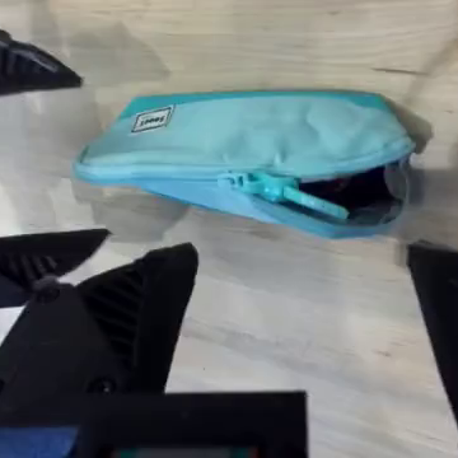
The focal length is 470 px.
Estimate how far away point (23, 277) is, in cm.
29.7
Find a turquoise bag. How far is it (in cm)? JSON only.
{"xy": [289, 158], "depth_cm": 26.2}
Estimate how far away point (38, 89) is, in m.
0.291
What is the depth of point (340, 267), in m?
0.359
